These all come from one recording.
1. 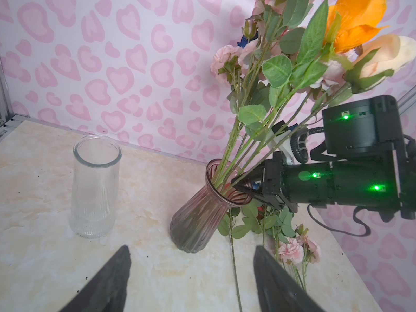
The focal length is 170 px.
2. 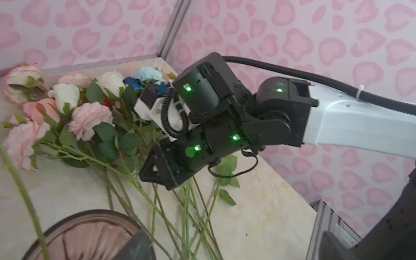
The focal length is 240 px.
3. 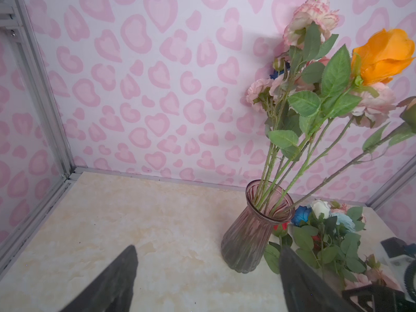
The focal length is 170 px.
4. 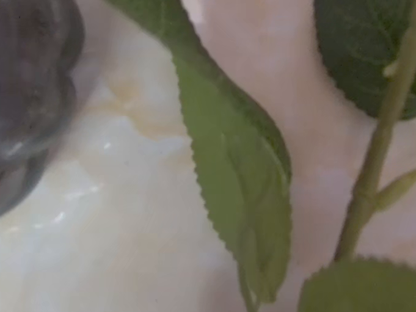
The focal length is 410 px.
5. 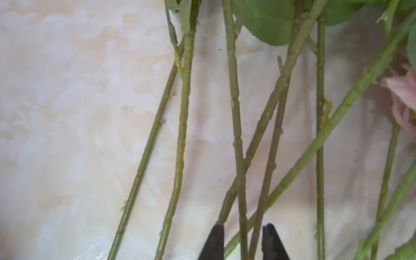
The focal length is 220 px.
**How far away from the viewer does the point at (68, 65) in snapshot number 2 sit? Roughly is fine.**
It's about 65 centimeters away.

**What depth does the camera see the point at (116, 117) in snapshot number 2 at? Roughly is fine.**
The point at (116, 117) in snapshot number 2 sits about 55 centimeters away.

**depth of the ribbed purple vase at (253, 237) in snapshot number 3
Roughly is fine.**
It's roughly 37 centimeters from the lens.

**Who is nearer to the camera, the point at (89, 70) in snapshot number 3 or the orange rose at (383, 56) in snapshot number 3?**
The orange rose at (383, 56) in snapshot number 3 is closer to the camera.

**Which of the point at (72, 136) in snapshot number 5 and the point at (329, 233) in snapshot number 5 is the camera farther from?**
It's the point at (72, 136) in snapshot number 5.

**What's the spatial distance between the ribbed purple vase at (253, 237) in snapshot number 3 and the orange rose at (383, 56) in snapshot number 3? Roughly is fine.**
It's about 34 centimeters.

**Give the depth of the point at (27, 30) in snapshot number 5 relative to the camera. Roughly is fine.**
It's 18 centimeters away.

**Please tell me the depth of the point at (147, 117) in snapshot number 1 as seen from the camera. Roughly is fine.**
Estimated at 55 centimeters.

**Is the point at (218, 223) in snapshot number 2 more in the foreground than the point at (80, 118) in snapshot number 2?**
no

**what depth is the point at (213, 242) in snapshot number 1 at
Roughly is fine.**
Looks like 47 centimeters.

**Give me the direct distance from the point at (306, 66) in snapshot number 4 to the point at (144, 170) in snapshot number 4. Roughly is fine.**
Around 5 centimeters.

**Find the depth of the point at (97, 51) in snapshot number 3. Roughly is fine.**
About 42 centimeters.

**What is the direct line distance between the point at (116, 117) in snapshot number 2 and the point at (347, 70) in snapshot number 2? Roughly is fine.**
It's about 59 centimeters.

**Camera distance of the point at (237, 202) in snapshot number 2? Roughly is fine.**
It's roughly 61 centimeters from the lens.

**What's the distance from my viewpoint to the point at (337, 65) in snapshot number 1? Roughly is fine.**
Depth: 25 centimeters.

